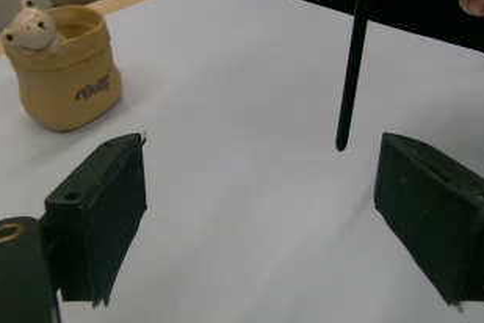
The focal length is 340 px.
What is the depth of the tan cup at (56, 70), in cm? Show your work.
True span ≈ 7.3 cm
Edges: (20, 82), (111, 53)
Span in pixels = √((111 − 20)² + (82 − 53)²) = 96 px
Depth = focal length × true span ÷ span in pixels = 340 × 7.3 ÷ 96 = 25.9 cm
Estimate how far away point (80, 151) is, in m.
0.275
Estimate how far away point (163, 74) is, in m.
0.357
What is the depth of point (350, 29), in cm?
43.9
